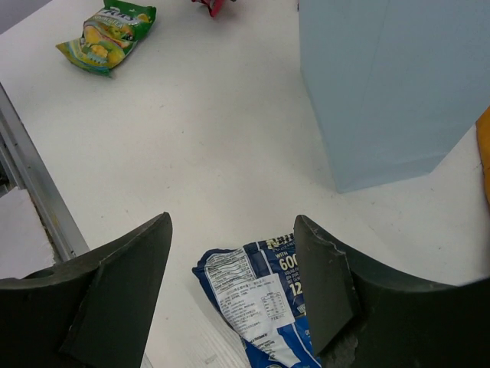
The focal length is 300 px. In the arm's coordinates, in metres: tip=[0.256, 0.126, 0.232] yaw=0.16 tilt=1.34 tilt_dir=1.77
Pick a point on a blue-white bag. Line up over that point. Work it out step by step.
Blue-white bag: at (250, 283)
Going straight down, the gripper lands at: (267, 278)
Gap right in the image ≈ -0.017 m
Gap up in the image ≈ -0.005 m
Image right, in the arm's axes = (cos(yaw), sin(yaw)) = (cos(0.16), sin(0.16)) = (0.987, 0.159)
Image up, in the arm's axes = (-sin(yaw), cos(yaw)) = (-0.159, 0.987)
Move = gap right × image right + gap up × image up = -0.017 × (0.987, 0.159) + (-0.005) × (-0.159, 0.987) = (-0.016, -0.008) m
New position = tip + move = (0.256, 0.126) + (-0.016, -0.008) = (0.240, 0.118) m
Distance to move = √((-0.016)² + (-0.008)²) = 0.018 m
Already lined up (within 0.02 m)? 0.018 < 0.02, so yes
